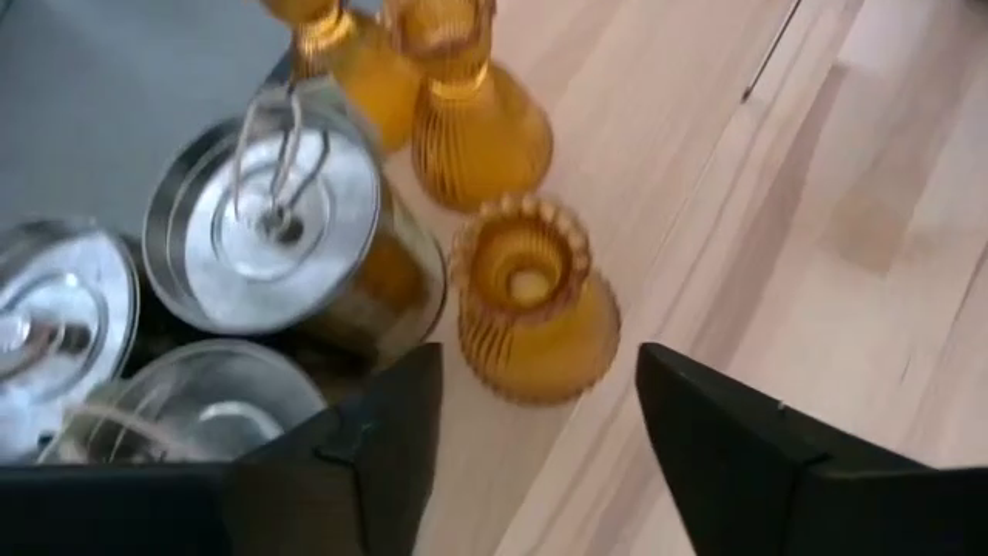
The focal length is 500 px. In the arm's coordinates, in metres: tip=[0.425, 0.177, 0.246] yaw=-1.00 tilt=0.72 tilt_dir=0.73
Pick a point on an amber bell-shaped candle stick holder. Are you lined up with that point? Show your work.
Amber bell-shaped candle stick holder: pixel (541, 315)
Spot straight below the gripper: (558, 418)
Gap right in the picture: about -0.002 m
Gap up in the picture: about 0.021 m
Picture right, in the arm's axes = (cos(yaw), sin(yaw)) = (cos(-1.00), sin(-1.00)) = (0.540, -0.841)
Picture up, in the arm's axes = (-sin(yaw), cos(yaw)) = (0.841, 0.540)
Move = gap right * picture right + gap up * picture up = -0.002 * (0.540, -0.841) + 0.021 * (0.841, 0.540) = (0.017, 0.013) m
Goal = tip + move = (0.425, 0.177) + (0.017, 0.013) = (0.442, 0.190) m
Length of the move = sqrt(0.017^2 + 0.013^2) = 0.021 m
Lined up (within 0.02 m)? 0.021 >= 0.02, so no
